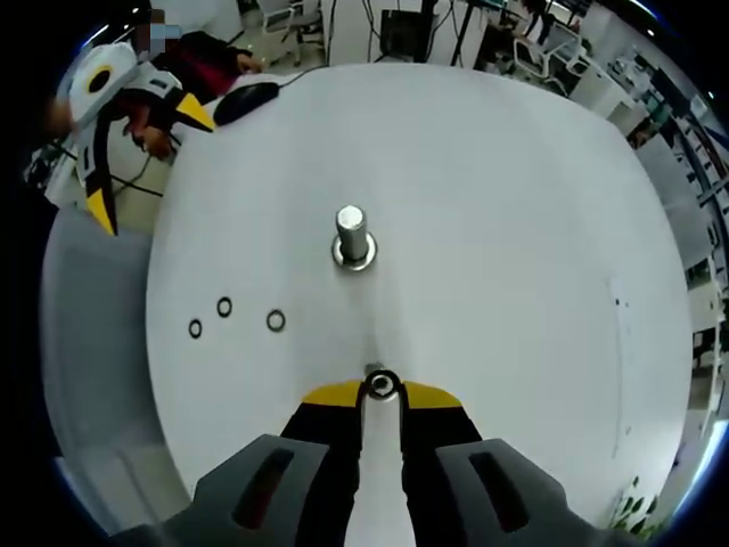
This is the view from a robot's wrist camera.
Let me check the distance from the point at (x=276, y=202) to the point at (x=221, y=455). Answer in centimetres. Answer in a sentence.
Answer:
The actual distance between the point at (x=276, y=202) and the point at (x=221, y=455) is close to 25.9 centimetres.
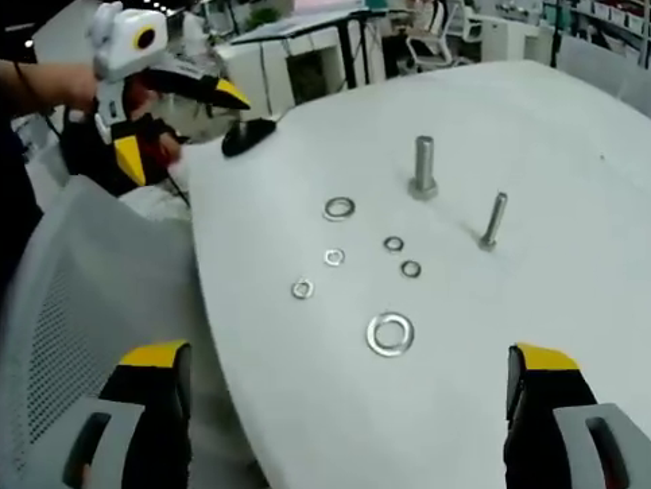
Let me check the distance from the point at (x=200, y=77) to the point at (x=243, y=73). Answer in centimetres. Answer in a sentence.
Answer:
The actual distance between the point at (x=200, y=77) and the point at (x=243, y=73) is close to 170.0 centimetres.
